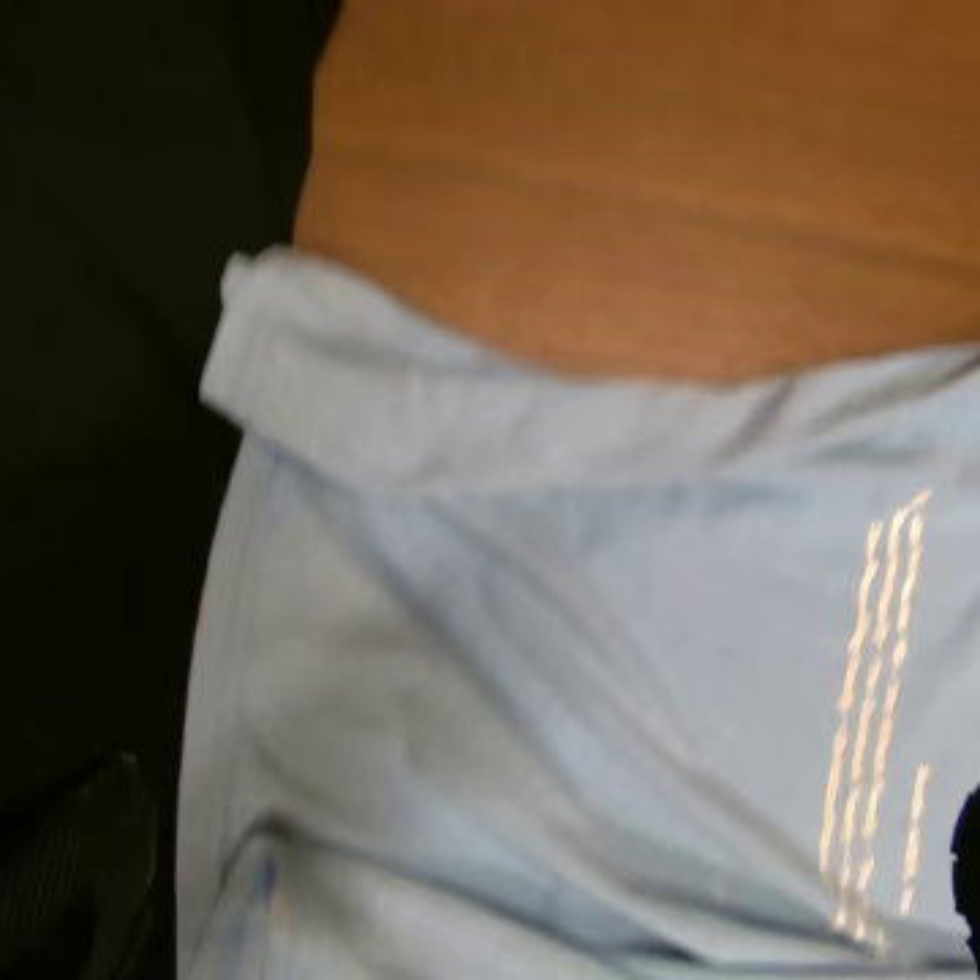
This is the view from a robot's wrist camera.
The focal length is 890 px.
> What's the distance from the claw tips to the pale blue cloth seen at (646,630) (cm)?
22.3 centimeters.
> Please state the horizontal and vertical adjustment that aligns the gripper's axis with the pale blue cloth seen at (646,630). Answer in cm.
3.1 centimeters right, then 11.1 centimeters down.
